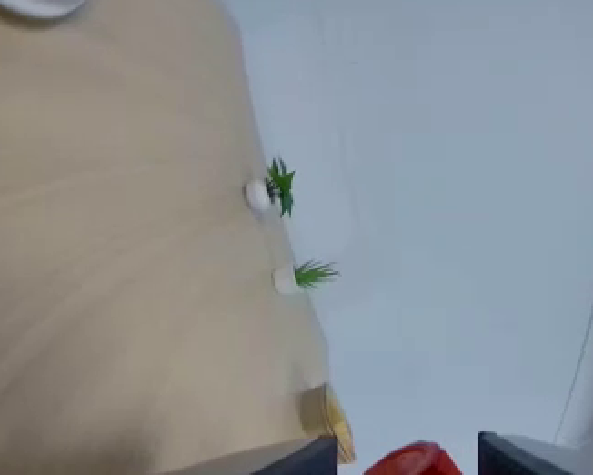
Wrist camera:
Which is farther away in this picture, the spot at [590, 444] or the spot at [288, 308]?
spot at [590, 444]

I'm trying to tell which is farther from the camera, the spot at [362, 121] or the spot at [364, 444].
spot at [364, 444]

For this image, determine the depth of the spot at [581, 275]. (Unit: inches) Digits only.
31.3

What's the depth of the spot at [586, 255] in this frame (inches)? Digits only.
30.3

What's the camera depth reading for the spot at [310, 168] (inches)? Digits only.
33.0

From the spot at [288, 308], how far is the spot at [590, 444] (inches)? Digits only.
127.3

